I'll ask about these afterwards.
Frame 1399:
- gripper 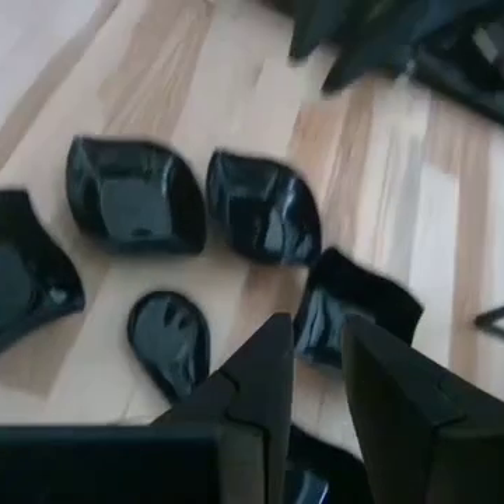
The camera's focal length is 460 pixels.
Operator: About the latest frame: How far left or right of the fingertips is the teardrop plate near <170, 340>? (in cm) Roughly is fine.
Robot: left 7 cm
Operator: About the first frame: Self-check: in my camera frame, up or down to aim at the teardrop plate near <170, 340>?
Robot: down
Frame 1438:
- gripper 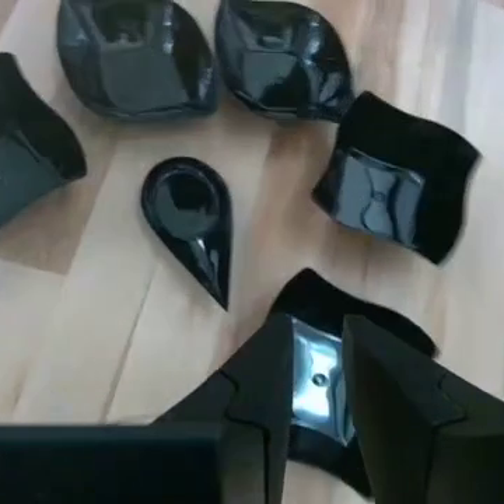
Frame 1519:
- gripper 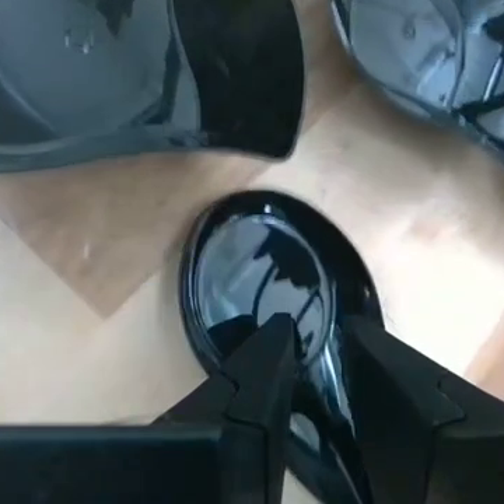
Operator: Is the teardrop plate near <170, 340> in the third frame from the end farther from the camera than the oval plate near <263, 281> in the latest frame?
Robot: yep
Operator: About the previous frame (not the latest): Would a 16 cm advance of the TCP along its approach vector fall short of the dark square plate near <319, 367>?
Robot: nope
